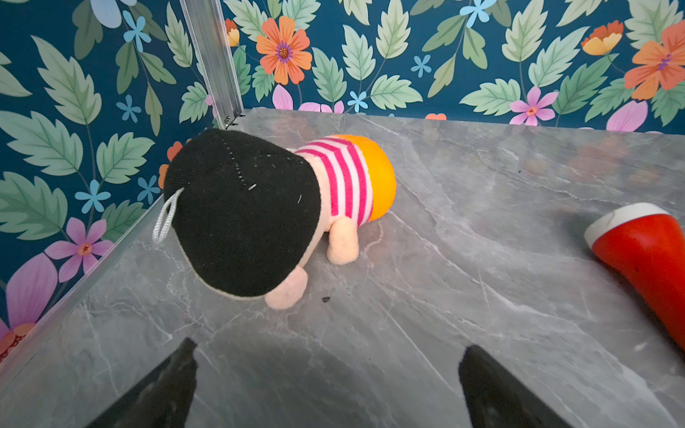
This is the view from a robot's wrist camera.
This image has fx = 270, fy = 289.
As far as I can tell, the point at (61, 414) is 15.2 cm from the camera.
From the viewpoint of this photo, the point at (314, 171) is 19.2 cm away.
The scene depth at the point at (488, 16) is 34.1 cm.
